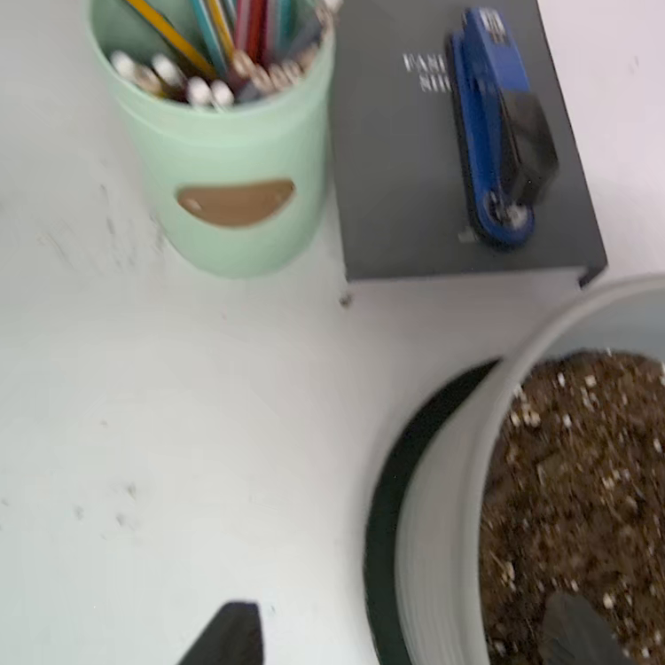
Taking its longest dimension, the blue stapler measures about 149 mm.
Between the black saucer and the mint-green pencil cup, the lens is nearest to the mint-green pencil cup.
From the dark book at (396,152) to the mint-green pencil cup at (230,172) it is 135 mm.
